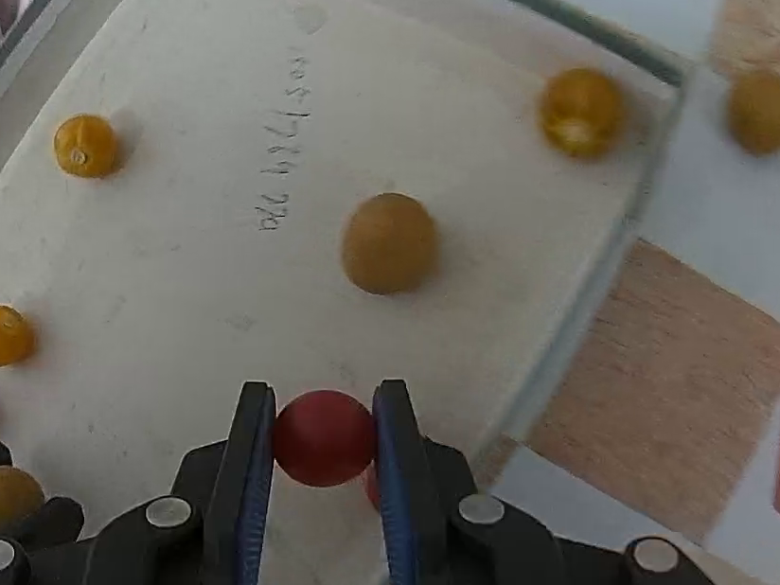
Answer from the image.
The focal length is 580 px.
Query: Someone behind the camera has a finger on the brown fruit at pixel x=389, y=251. Should I tell them to slide it left or right to reach the yellow fruit at pixel x=583, y=101?
Result: Right
Query: If I tell a helper to swap the yellow fruit at pixel x=583, y=101 with the brown fruit at pixel x=389, y=251, in which direction would they carry the brown fruit at pixel x=389, y=251 across the image, left or right?
Result: Right
